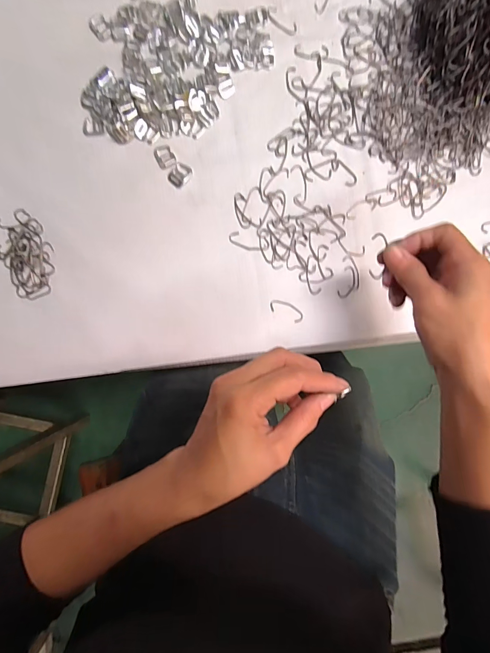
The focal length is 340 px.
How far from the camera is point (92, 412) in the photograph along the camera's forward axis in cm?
113.0

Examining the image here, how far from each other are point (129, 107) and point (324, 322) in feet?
0.973

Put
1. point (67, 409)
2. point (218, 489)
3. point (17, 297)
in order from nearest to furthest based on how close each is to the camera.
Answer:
point (218, 489), point (17, 297), point (67, 409)

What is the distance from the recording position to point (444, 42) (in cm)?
33.7

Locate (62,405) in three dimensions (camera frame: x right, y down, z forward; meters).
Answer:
(-0.591, 0.256, 1.101)

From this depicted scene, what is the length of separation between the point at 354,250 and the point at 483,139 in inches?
7.23

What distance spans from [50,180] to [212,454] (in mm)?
330

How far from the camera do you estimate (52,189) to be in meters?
0.355

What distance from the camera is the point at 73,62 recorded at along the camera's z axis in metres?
0.358

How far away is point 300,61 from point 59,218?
30.4 centimetres

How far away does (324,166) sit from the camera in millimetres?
360

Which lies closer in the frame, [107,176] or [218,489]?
[218,489]

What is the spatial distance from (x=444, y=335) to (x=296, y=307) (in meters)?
0.154

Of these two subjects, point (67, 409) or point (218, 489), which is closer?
point (218, 489)

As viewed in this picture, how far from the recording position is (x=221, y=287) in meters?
0.358

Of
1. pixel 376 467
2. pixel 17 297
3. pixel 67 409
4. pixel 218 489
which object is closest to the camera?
pixel 218 489

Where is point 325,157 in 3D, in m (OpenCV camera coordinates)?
(0.085, -0.180, 0.360)

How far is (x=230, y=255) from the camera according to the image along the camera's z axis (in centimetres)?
35.7

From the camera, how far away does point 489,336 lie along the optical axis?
22.1cm

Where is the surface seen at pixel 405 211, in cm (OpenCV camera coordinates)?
(17.2, -12.2, 36.2)

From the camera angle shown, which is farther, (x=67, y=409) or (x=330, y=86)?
(x=67, y=409)

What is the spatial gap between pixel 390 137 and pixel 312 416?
0.312 metres

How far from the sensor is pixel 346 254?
1.174 ft
